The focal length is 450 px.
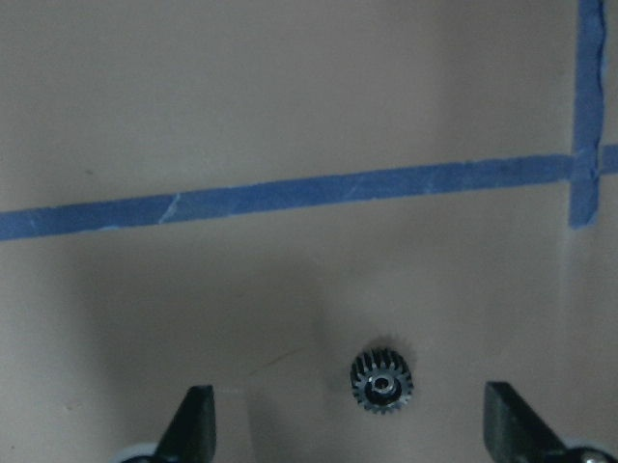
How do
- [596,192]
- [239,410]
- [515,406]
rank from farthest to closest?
1. [239,410]
2. [596,192]
3. [515,406]

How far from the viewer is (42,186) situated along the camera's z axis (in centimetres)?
15.0

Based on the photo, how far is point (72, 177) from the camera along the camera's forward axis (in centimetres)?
14.9

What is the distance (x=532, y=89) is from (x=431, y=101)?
1.27 inches

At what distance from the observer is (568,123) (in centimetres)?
14.5

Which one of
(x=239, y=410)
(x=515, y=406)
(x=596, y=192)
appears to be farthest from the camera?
(x=239, y=410)

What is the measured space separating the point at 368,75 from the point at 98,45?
0.277 feet

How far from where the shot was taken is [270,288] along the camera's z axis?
0.524 ft

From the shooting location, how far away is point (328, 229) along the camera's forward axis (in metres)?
0.154

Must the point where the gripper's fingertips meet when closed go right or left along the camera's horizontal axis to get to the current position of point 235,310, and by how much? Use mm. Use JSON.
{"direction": "left", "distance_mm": 40}

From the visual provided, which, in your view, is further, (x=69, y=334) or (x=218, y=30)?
(x=69, y=334)

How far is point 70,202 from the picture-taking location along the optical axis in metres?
0.151

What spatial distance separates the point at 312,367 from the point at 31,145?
0.405 feet

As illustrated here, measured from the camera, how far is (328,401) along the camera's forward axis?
0.172 metres

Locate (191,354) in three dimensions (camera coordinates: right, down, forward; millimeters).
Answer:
(-45, 45, 167)

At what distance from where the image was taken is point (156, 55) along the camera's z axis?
5.47 inches

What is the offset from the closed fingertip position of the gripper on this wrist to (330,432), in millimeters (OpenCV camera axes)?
(-5, 21, 16)

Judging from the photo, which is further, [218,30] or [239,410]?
[239,410]

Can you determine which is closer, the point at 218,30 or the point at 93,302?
the point at 218,30

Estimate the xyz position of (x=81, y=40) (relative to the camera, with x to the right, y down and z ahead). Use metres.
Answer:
(-0.071, -0.060, 0.138)

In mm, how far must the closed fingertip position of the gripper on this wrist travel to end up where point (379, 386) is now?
14

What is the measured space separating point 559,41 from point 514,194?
4.9cm

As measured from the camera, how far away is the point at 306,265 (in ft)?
0.517

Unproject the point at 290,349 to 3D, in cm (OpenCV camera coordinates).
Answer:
(-0.8, 4.3, 16.6)

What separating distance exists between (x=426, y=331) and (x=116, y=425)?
125 mm

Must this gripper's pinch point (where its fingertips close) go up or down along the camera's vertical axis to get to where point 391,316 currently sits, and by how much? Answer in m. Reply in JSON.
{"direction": "up", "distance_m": 0.027}
